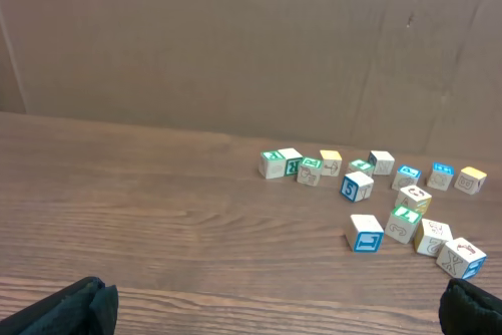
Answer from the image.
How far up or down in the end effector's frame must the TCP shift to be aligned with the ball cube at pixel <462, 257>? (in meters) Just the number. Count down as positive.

0.145

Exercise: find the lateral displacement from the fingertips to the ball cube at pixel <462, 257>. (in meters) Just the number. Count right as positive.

0.203

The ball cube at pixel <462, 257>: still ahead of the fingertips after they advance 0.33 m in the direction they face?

No

